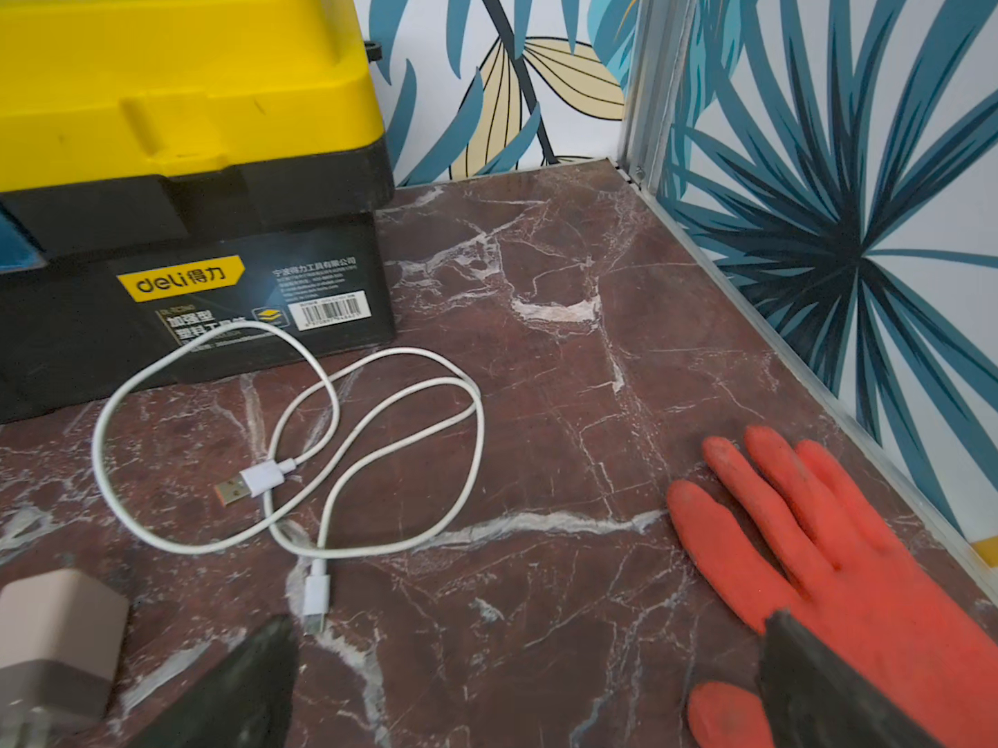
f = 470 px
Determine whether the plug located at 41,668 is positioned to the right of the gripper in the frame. No.
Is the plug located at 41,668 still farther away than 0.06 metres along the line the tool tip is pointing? No.
